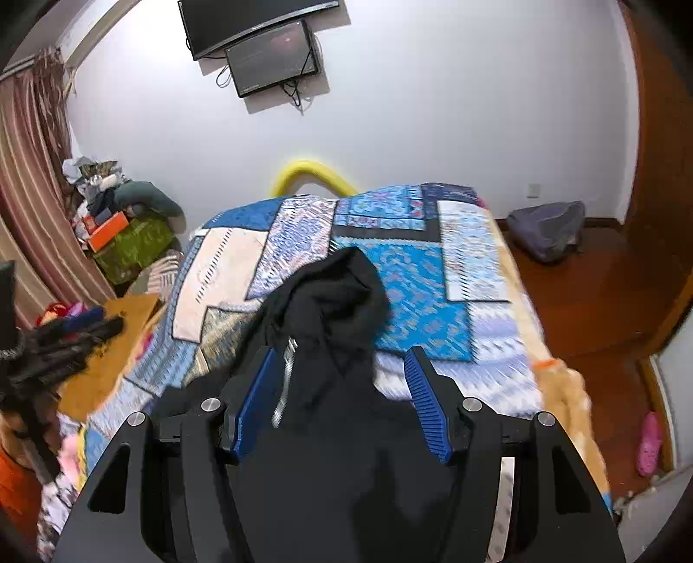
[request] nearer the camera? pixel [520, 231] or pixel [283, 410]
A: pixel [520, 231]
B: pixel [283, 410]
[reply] B
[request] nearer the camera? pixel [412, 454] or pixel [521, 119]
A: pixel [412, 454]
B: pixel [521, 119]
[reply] A
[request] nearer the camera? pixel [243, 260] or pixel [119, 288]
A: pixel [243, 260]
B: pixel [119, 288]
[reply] A
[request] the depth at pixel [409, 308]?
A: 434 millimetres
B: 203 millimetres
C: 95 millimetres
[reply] A
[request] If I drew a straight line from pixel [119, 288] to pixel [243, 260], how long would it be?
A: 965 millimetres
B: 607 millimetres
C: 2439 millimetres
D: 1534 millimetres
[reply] D
